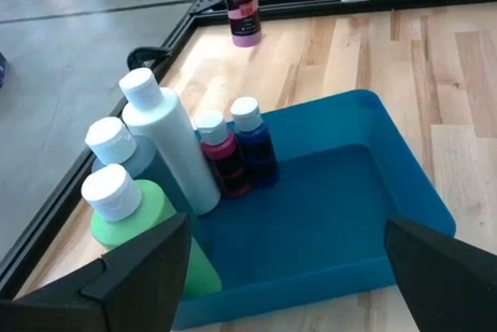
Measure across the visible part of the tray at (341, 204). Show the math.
Actual size: about 18.8 cm
Edge pixels: (277, 110), (319, 300)
Size in the image = sqrt((319 - 277)^2 + (300 - 110)^2) = 195 px
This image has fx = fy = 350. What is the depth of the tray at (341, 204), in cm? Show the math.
Depth = focal length * actual size / size in the image = 350 * 18.8 / 195 = 33.7 cm
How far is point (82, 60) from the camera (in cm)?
275.6
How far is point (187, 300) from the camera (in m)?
0.252
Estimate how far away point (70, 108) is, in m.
2.325
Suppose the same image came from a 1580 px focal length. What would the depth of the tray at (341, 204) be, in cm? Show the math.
Depth = focal length * actual size / size in the image = 1580 * 18.8 / 195 = 152.3 cm
